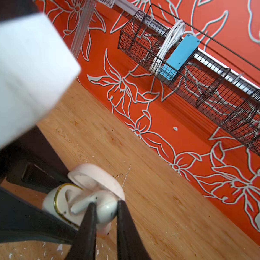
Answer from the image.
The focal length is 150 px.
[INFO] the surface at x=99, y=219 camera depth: 7.9 centimetres
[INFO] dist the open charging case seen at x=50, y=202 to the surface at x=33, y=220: 1.6 centimetres
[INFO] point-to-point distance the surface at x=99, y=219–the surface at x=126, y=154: 51.0 centimetres
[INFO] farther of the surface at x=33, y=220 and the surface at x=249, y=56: The surface at x=249, y=56
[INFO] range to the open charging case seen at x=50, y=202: 9.5 centimetres
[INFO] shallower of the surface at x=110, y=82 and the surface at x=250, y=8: The surface at x=250, y=8
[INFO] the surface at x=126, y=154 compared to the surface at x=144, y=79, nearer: The surface at x=126, y=154
